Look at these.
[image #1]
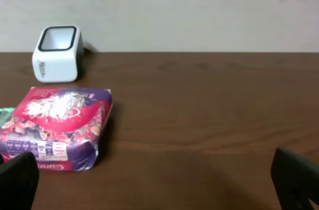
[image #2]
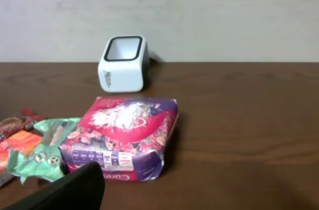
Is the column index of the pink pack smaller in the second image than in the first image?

no

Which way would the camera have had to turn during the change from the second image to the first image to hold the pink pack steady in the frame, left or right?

left

